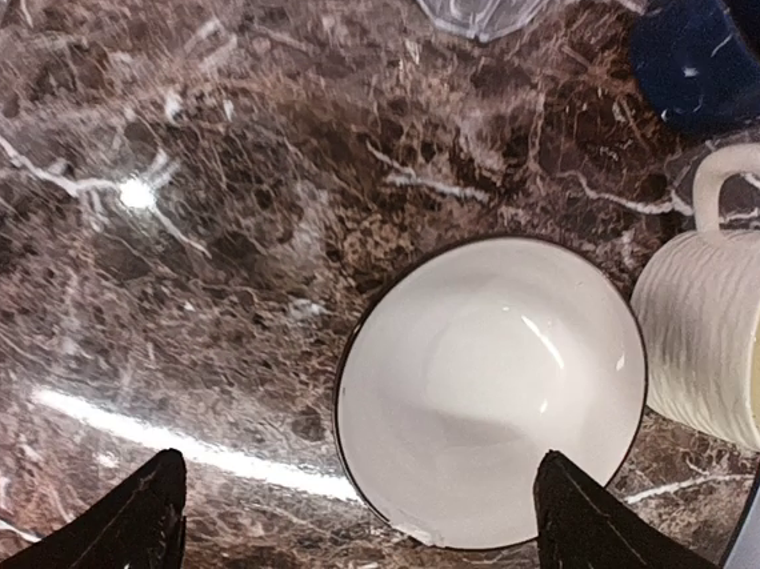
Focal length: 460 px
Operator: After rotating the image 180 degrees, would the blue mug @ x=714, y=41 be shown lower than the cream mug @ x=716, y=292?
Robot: Yes.
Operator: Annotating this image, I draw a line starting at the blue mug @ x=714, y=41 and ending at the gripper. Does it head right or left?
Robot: Left.
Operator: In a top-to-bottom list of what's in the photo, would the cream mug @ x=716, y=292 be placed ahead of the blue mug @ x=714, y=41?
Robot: No.
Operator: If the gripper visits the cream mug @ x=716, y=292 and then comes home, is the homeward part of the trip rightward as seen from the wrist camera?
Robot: No.
